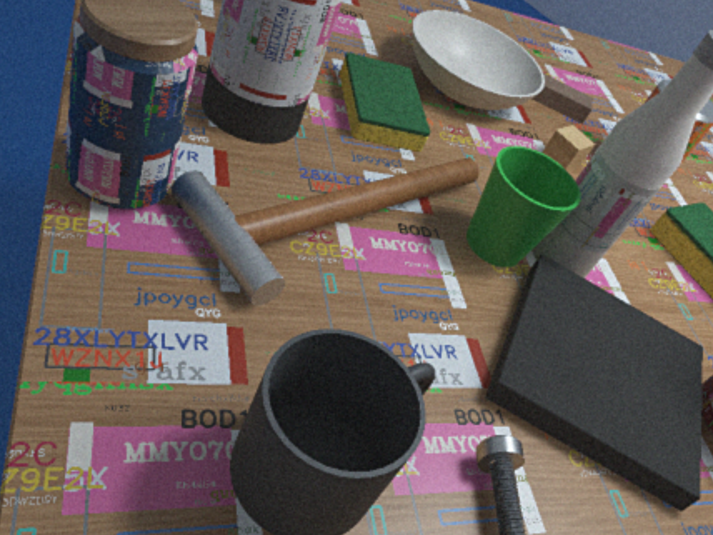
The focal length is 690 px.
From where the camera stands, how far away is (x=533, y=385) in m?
0.48

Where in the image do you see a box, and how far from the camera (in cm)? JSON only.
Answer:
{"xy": [605, 382], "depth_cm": 50.7}

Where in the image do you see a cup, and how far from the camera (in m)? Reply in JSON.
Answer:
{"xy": [512, 212], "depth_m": 0.544}

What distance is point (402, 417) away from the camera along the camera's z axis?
0.38m

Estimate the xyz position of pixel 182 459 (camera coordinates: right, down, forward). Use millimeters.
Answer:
(-95, 106, 387)

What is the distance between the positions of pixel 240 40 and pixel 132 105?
13.9 cm

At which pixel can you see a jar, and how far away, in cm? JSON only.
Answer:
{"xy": [129, 92], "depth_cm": 42.1}

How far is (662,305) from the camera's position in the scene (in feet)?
2.09

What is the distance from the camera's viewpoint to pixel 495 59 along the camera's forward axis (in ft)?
2.70

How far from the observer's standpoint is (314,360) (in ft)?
1.30

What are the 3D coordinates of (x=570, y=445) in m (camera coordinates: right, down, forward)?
(0.153, 0.127, 0.481)

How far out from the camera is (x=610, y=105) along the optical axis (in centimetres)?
90.5

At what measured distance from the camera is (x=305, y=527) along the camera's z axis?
0.36 m

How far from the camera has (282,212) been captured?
0.51 m

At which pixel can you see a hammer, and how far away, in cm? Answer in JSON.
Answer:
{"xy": [299, 217], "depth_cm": 51.7}

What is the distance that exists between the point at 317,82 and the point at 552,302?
325 mm
